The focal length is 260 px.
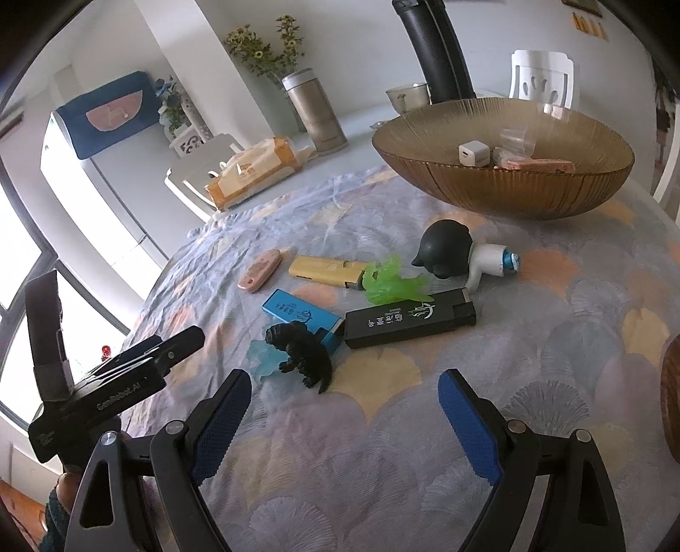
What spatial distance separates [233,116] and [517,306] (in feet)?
3.436

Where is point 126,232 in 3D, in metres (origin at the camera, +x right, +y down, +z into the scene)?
(-0.886, -0.286, 0.769)

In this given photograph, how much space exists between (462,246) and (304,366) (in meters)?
0.123

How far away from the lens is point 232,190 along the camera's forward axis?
0.464 m

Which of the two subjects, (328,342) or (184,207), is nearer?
(328,342)

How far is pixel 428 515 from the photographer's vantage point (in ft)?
0.290

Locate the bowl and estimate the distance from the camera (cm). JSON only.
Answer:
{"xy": [501, 187], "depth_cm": 12.3}

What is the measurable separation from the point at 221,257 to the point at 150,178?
945 mm

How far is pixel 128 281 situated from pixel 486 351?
1580 millimetres

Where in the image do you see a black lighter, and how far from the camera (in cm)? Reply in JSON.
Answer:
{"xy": [410, 318], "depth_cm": 15.3}

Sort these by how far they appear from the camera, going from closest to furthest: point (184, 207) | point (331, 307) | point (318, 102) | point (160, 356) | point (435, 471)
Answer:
point (435, 471) < point (160, 356) < point (331, 307) < point (318, 102) < point (184, 207)

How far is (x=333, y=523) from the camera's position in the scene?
3.93 inches

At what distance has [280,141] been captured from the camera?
1.449ft

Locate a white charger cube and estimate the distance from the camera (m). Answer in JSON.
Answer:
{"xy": [474, 153], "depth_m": 0.229}

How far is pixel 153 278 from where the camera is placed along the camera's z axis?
99.5cm

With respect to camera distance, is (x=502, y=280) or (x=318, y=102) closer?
(x=502, y=280)

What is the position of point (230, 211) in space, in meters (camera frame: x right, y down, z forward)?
(-0.228, -0.184, 0.478)

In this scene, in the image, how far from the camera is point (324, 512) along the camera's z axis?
10.5 centimetres

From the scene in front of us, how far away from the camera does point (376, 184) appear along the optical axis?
0.995 ft

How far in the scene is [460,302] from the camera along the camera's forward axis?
14.5 centimetres

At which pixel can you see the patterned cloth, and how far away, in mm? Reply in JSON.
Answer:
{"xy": [425, 424], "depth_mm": 120}
